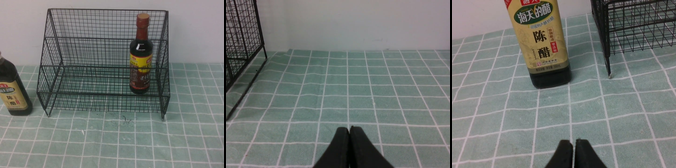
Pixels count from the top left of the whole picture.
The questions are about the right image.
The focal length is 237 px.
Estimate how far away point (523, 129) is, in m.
0.36
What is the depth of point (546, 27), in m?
0.34
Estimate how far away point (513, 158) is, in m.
0.32
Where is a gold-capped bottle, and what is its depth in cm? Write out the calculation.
Location: (542, 45)
Opposite edges: (519, 45), (563, 36)
Size in the image = sqrt((563 - 519)^2 + (45 - 36)^2) = 45 px
Actual size ≈ 6.7 cm
Distance from the camera = focal length * actual size / size in the image = 237 * 6.7 / 45 = 35.3 cm
